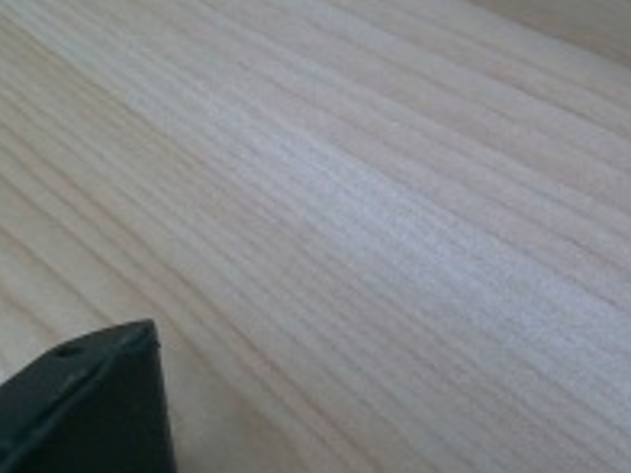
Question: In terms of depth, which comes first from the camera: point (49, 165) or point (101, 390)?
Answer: Point (101, 390)

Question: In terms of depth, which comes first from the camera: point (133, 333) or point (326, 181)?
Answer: Point (133, 333)

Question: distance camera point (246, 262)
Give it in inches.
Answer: Approximately 4.5 inches

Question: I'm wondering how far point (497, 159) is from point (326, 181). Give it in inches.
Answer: Approximately 1.1 inches

